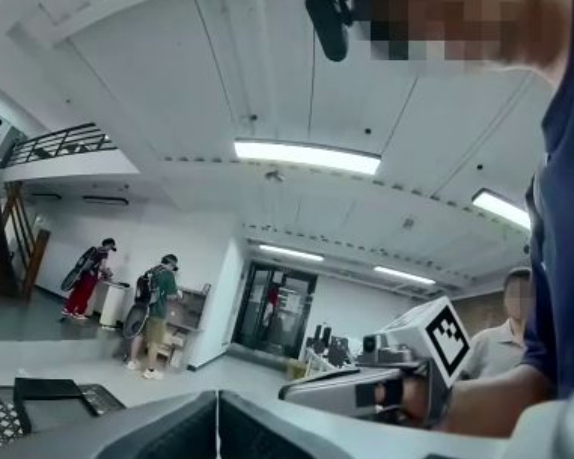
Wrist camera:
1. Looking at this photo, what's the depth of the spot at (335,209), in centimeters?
342.2
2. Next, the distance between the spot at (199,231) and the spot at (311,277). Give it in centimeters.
333.9
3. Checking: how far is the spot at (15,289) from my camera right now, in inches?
71.2
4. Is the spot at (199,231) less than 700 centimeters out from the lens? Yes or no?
yes
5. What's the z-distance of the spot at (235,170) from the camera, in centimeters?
276.8
